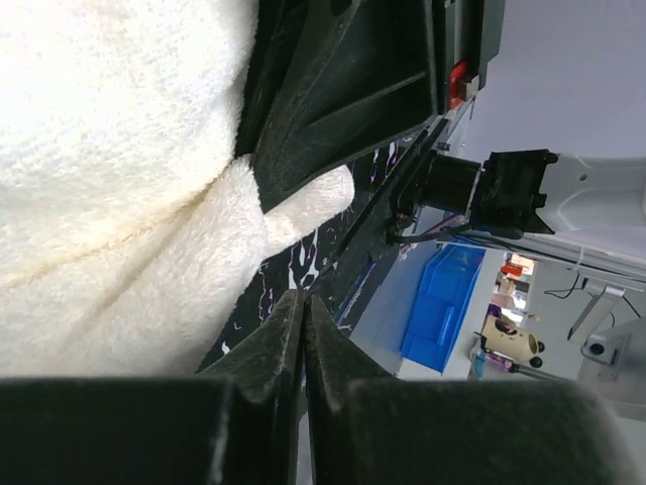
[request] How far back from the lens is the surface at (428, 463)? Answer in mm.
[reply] 30
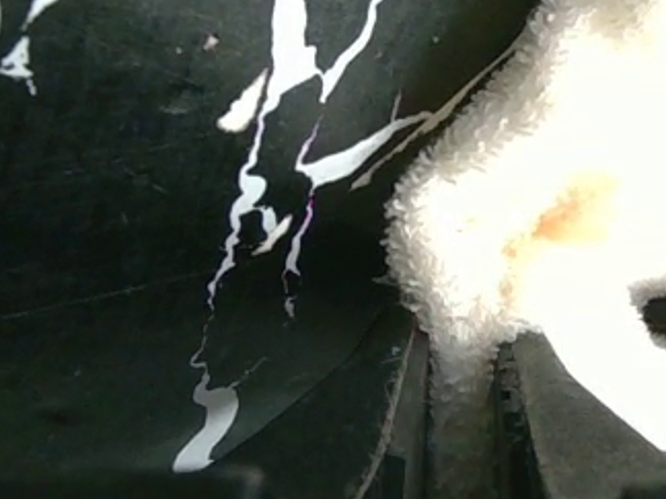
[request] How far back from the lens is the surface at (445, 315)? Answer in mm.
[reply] 123
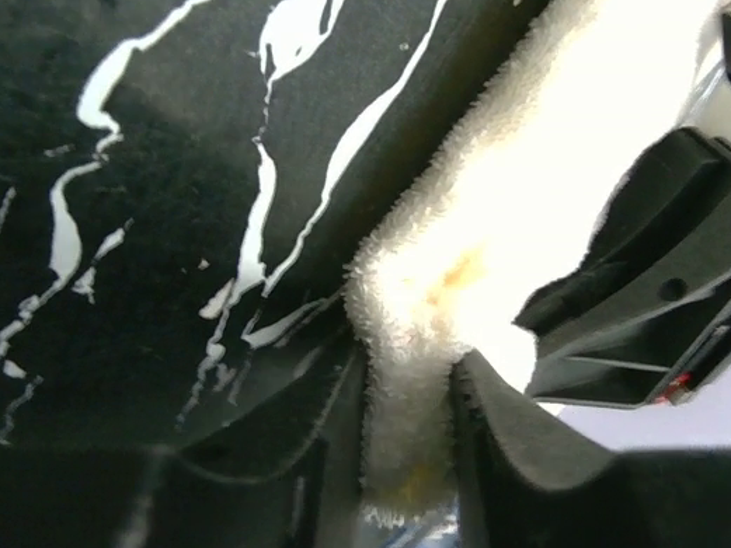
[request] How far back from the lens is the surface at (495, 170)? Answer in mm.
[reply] 132
